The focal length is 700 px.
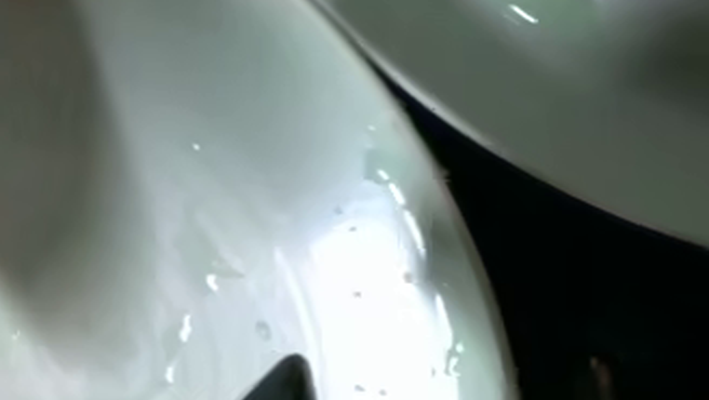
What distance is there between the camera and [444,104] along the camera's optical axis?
0.09 metres

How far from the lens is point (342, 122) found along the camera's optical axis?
0.10 metres

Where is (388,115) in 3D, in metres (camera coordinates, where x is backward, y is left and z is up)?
(-0.094, -0.005, 0.011)

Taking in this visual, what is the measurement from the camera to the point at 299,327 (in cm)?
11.9

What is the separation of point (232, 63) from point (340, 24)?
2.4 centimetres

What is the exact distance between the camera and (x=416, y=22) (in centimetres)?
9.4

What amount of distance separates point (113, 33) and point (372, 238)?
56mm

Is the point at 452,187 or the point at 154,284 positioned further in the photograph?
the point at 154,284

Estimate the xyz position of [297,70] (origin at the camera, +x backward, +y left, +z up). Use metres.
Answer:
(-0.102, 0.008, 0.019)

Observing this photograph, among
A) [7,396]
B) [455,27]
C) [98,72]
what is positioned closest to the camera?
[455,27]

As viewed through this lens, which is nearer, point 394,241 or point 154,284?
point 394,241

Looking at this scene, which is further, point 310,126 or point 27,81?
point 27,81

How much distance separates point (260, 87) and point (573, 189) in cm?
4.9

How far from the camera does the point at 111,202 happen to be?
0.13 meters

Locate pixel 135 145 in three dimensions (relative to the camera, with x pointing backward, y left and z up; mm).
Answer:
(-126, 38, 10)

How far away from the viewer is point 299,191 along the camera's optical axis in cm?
11.1

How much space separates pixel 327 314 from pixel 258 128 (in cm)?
3.2

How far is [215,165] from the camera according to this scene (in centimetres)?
11.9

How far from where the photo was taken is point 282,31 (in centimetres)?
10.0

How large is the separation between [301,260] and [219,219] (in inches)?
0.68

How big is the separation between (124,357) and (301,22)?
0.259 feet

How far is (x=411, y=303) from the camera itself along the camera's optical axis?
0.11 meters

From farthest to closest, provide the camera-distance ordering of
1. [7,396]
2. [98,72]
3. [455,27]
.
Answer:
[7,396] > [98,72] > [455,27]
